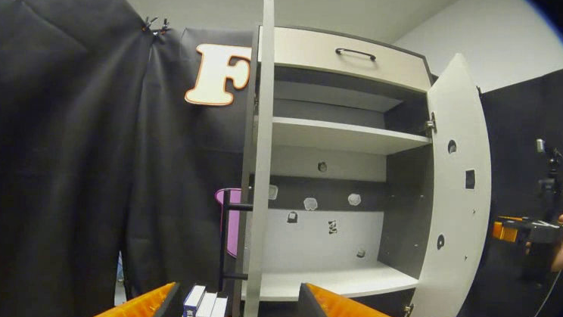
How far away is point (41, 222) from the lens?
29.5cm

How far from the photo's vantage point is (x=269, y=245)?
0.699 m

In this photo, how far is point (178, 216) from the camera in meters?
0.758

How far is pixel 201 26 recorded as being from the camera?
90.2cm

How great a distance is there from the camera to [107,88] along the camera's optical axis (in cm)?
55.0

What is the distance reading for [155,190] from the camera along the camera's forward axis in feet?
2.440

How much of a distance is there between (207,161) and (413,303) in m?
0.837

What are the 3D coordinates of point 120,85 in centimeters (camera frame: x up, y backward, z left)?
(29.0, -62.8, 50.5)

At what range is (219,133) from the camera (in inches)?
32.57

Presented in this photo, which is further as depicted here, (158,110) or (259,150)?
(158,110)

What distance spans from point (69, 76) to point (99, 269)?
23.79 inches

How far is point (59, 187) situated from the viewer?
367mm

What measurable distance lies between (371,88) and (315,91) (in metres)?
0.169

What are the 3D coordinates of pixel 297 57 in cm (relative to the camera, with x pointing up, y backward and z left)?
(28.2, -55.3, -4.6)

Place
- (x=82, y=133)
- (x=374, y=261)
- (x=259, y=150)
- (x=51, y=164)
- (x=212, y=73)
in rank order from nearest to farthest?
(x=259, y=150), (x=51, y=164), (x=82, y=133), (x=374, y=261), (x=212, y=73)

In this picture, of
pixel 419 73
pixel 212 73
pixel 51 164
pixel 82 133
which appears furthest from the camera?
pixel 212 73

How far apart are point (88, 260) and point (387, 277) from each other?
0.843m

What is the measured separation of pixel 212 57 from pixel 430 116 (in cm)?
80.1

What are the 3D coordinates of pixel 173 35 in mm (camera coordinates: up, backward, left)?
(625, -855, 436)

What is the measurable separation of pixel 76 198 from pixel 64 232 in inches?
4.05

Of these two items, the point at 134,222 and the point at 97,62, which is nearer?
the point at 97,62

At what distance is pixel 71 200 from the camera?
1.321 ft
